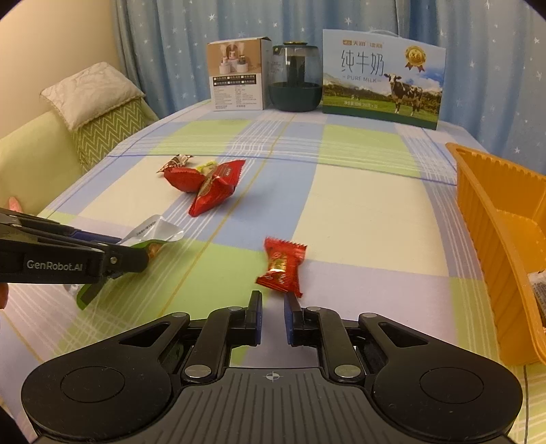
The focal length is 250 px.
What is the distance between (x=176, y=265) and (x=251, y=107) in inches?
19.23

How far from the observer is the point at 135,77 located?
3.719 feet

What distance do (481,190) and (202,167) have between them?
0.33 m

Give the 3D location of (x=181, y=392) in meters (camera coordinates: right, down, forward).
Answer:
(-0.021, 0.036, 0.048)

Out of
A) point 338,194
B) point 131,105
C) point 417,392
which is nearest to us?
point 417,392

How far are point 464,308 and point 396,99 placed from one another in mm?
481

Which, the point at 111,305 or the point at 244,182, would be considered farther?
the point at 244,182

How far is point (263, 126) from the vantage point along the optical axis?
1.507ft

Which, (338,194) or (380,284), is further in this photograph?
(338,194)

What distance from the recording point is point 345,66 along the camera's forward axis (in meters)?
0.45

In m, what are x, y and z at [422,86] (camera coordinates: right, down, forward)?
(0.325, -0.325, 0.415)

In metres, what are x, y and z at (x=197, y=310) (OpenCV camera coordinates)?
(-0.055, 0.054, 0.177)

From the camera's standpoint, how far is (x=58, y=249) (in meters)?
0.09

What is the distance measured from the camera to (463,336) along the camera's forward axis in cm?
14.0

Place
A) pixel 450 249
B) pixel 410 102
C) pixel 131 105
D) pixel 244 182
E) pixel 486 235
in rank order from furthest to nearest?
pixel 131 105
pixel 410 102
pixel 244 182
pixel 450 249
pixel 486 235

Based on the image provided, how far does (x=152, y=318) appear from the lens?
0.17 metres

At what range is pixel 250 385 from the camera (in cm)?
5.2

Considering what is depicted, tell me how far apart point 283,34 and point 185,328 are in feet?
3.10

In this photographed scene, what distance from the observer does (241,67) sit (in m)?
0.50

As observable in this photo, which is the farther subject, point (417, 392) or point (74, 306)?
point (74, 306)

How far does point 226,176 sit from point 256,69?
1.356 ft

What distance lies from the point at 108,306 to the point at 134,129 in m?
1.17

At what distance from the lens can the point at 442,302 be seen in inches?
6.51
